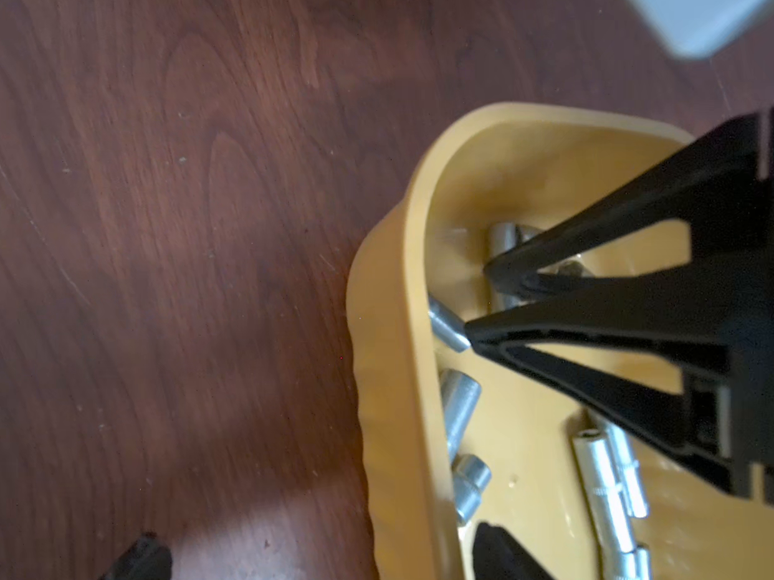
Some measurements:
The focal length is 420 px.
[request] distance from fingertips to the slender silver metal socket at <445, 321>?
(a) 159 mm
(b) 264 mm
(c) 96 mm
(d) 438 mm
[reply] (c)
